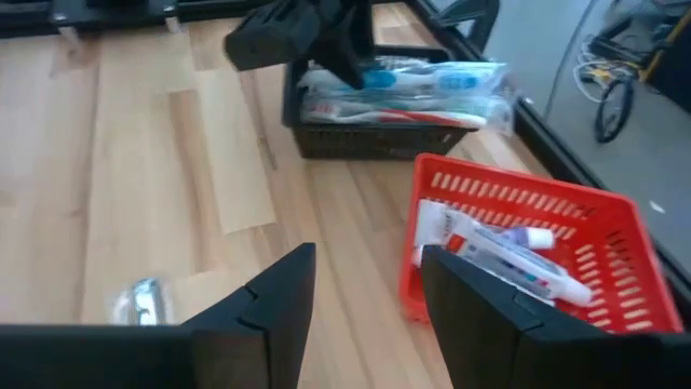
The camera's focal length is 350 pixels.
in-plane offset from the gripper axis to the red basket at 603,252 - right 0.172 m, down 0.067 m
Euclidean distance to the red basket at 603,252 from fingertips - 0.220 m
